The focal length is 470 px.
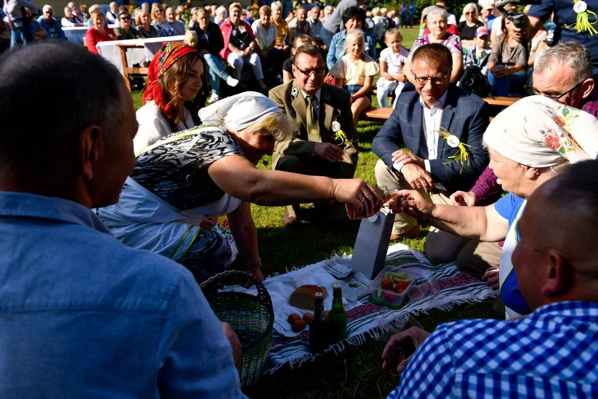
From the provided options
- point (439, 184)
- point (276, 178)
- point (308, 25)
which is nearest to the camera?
point (276, 178)

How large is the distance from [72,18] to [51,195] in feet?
64.8

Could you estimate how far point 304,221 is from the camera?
542 cm

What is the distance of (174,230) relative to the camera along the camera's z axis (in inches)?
124

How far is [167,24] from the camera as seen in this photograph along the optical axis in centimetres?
1444

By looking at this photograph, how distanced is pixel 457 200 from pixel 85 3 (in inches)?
1052

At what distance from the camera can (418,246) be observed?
4.84 metres

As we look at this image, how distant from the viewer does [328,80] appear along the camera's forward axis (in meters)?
9.27

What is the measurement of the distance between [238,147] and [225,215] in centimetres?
152

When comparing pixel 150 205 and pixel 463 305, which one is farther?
pixel 463 305

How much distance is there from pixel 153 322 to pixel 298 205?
14.7 feet

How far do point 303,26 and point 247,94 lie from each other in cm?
1312

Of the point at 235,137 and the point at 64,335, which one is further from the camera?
the point at 235,137

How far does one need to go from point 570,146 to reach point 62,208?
2563mm

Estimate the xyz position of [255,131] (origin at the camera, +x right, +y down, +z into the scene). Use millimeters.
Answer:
(-293, -457, 3174)

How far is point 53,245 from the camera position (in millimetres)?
1027

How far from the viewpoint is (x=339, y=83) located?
913 centimetres

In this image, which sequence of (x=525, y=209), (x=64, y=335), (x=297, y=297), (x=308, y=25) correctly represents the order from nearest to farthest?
(x=64, y=335), (x=525, y=209), (x=297, y=297), (x=308, y=25)

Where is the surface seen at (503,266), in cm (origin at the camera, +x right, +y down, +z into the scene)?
(118, 39, 272)

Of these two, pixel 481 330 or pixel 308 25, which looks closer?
pixel 481 330

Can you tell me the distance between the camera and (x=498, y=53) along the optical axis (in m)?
9.09

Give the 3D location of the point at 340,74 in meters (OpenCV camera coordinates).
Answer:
(0.79, -2.40, 9.04)

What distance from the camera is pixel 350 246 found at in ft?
15.7
